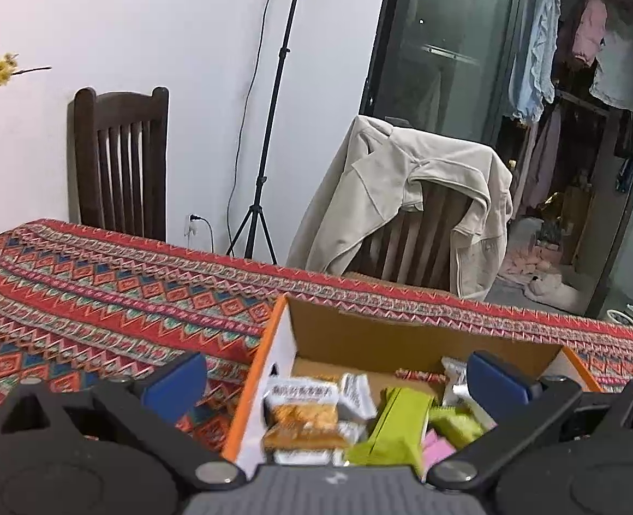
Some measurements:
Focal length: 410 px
* **the spot at pixel [175, 209] camera depth:** 4 feet
* **the spot at pixel [499, 105] camera depth:** 6 feet
* **the spot at pixel [190, 211] camera depth:** 5 feet
* **the spot at pixel [518, 286] camera depth:** 9 feet
* **the spot at pixel [569, 166] camera depth:** 10 feet
* **the spot at pixel [336, 297] camera depth:** 2 feet
* **distance between the spot at pixel [499, 105] and the spot at pixel [175, 209]:** 5 feet
